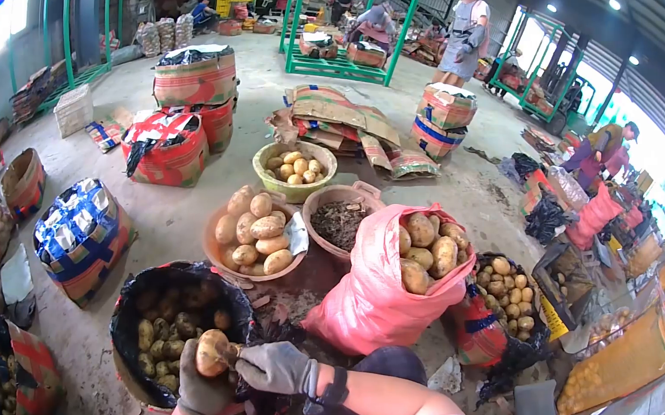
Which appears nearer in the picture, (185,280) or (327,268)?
(185,280)

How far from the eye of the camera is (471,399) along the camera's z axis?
0.766m

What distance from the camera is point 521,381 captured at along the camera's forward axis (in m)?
0.785

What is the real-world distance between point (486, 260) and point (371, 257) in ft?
2.481

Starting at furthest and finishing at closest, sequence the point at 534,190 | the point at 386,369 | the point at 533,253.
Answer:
the point at 534,190 > the point at 533,253 > the point at 386,369

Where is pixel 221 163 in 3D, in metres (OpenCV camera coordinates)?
(-0.620, -0.257, 1.376)

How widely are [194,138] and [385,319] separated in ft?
3.615

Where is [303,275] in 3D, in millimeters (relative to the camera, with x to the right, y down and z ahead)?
(-113, 260, 988)

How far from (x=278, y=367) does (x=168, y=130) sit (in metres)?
1.191

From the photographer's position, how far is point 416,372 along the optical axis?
41.0 centimetres

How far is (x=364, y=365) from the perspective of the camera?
17.18 inches

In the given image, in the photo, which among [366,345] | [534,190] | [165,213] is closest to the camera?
[366,345]

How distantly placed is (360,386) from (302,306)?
603 mm

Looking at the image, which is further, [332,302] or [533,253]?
[533,253]

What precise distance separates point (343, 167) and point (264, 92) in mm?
1145

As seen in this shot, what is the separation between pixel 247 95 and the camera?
81.36 inches

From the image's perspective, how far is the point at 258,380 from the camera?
321 millimetres

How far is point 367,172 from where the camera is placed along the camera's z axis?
1566mm

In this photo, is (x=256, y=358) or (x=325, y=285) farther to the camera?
(x=325, y=285)

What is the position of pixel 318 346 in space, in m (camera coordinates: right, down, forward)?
(-0.049, 0.468, 0.805)

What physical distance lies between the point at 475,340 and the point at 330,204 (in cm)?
84.6

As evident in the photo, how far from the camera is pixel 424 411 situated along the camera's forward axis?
11.72 inches

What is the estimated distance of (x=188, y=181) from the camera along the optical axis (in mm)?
1160
